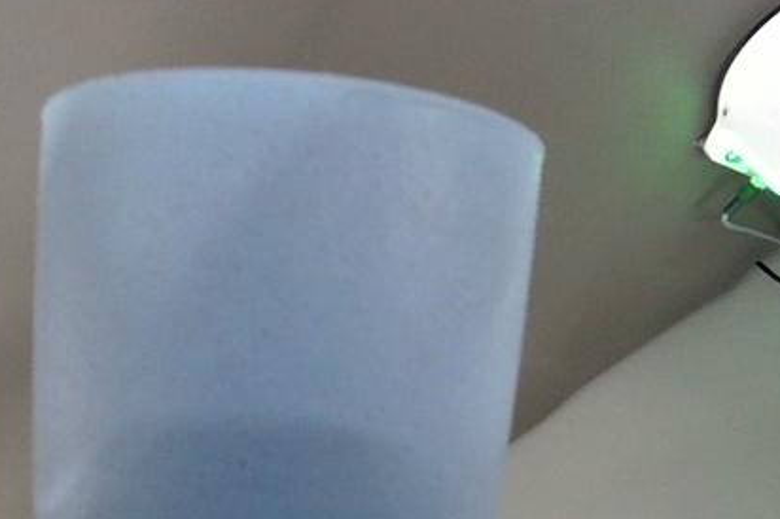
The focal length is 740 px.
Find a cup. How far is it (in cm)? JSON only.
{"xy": [284, 254], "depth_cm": 7.9}
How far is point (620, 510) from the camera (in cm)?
79.6
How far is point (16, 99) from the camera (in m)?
0.514
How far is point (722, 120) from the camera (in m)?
0.585
